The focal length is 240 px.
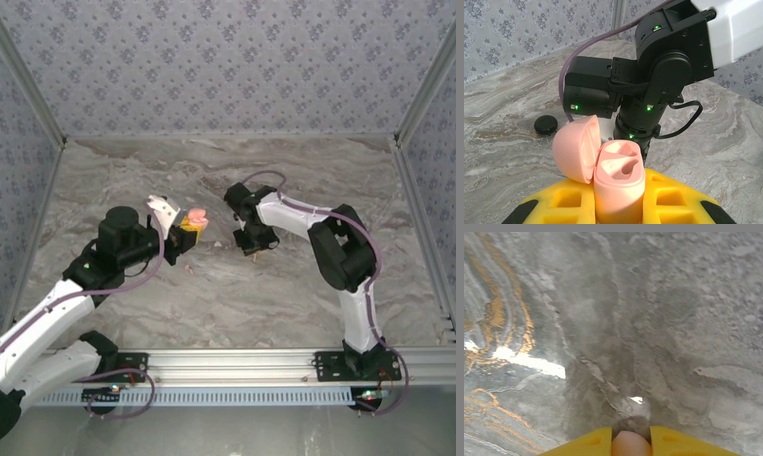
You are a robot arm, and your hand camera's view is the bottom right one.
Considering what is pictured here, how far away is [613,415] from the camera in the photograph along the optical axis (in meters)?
0.09

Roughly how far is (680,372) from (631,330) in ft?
0.07

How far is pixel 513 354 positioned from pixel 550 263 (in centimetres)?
3.3

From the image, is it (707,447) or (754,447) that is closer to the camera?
(707,447)

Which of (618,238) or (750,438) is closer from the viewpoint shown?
(618,238)

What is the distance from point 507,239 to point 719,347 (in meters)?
0.07

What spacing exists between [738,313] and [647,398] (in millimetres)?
42

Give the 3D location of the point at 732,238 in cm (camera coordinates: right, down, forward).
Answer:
(3.3, -2.9, 6.5)

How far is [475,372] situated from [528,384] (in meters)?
0.02

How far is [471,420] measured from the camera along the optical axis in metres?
0.10

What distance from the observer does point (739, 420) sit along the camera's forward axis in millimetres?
89

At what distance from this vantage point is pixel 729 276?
2.73 inches

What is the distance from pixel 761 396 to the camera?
0.275 feet

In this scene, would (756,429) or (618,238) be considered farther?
(756,429)

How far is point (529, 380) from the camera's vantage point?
0.09m

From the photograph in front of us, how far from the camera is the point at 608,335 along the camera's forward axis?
3.11 inches

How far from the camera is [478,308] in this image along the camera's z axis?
0.08m

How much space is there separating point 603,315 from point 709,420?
0.185 feet

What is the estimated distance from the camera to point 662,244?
0.221 feet

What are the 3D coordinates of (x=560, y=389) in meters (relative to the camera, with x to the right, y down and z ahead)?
(-0.019, 0.016, 0.088)

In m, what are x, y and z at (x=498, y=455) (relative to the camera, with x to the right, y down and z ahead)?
(-0.048, 0.047, 0.103)
